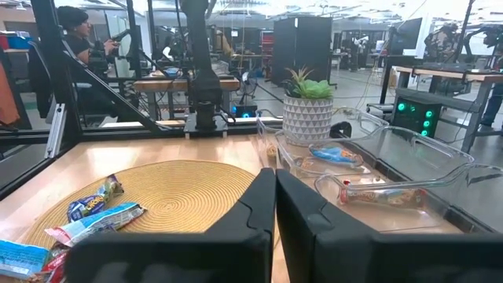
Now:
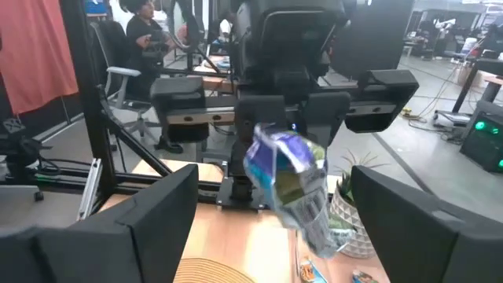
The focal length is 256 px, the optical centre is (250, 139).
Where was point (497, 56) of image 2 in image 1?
[401, 52]
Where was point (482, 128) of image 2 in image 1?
[403, 108]
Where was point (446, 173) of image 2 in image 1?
hidden
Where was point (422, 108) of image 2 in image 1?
[355, 104]
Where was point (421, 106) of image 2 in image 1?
[354, 103]
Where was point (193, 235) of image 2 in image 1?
[167, 152]
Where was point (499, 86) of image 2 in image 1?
[408, 73]
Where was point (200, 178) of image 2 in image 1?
[166, 124]
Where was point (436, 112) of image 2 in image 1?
[367, 105]
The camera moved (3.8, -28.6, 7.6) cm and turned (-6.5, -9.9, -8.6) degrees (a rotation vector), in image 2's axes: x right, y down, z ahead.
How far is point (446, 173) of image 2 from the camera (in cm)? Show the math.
Match in image 1: hidden, so can't triangulate
Depth ≈ 269.7 cm
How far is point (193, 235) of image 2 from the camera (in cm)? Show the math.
Match in image 1: (167, 152)
Lens distortion: small
With the camera's turn undone = (167, 152) rotated by (6.5, 9.9, 8.6) degrees = (215, 114)
Parallax in y = 114 − 235 = -121 px
Pixels from centre = 114 − 139 = -25 px
Depth = (focal length × move down − pixels from centre × move ahead) / parallax = (256 × (-28.6) − (-25) × 7.6) / (-121) = (-7321.6 − (-190)) / (-121) = -7131.6 / (-121) = 58.9 cm
